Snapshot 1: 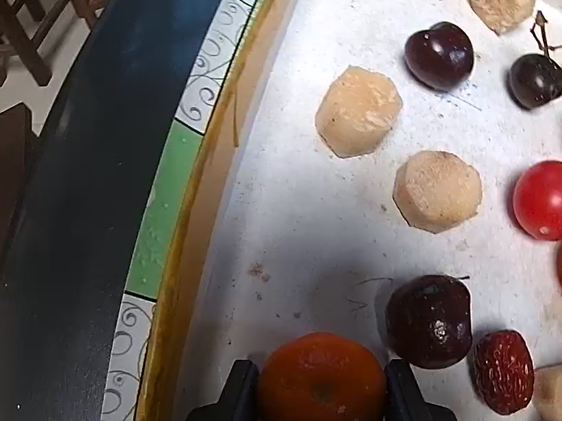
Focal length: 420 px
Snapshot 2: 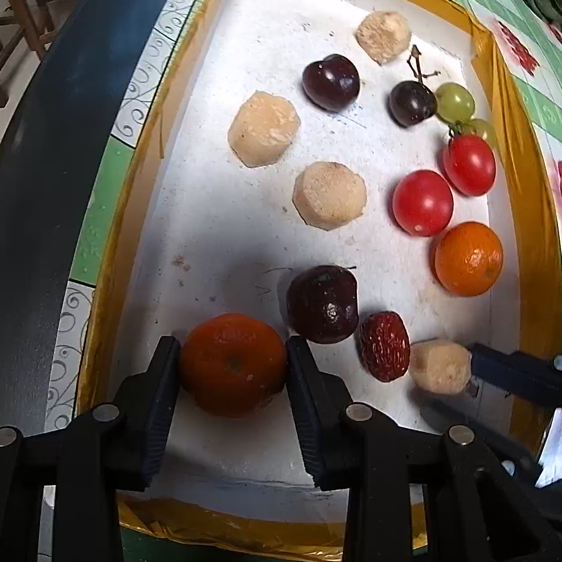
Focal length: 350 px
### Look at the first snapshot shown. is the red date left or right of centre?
right

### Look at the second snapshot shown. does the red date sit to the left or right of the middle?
right

